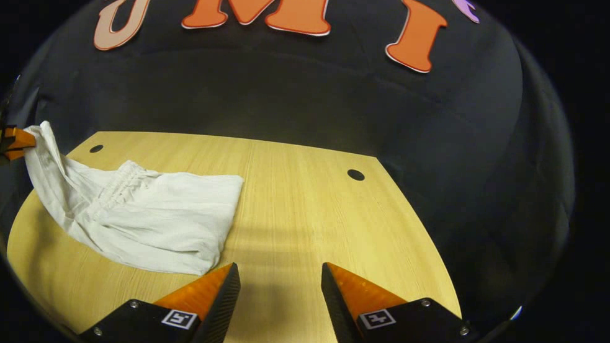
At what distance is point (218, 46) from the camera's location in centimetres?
35.6

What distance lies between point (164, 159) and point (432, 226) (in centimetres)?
98.0

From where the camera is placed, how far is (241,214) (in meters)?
0.354

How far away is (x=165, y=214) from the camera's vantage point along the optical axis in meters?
0.245

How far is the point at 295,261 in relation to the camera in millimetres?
293

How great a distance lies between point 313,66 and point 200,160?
0.402 meters

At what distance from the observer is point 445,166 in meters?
0.587

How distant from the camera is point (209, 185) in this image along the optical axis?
1.214 ft

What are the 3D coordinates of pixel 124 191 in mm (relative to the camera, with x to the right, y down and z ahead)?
(-326, 37, 249)

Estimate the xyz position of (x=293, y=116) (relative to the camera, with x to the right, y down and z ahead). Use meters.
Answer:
(-0.028, -0.177, 0.543)

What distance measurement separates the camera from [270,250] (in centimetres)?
30.1

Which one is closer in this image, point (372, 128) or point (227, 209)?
point (227, 209)

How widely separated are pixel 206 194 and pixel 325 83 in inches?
16.25

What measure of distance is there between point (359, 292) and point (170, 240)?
255 millimetres

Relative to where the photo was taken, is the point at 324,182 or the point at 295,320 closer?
the point at 295,320

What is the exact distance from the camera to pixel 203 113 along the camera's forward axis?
0.500m

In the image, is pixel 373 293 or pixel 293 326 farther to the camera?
pixel 293 326

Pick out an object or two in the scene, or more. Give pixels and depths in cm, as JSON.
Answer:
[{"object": "wooden table", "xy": [302, 202], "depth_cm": 42.4}, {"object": "black cloth wall", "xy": [283, 90], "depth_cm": 47.8}]
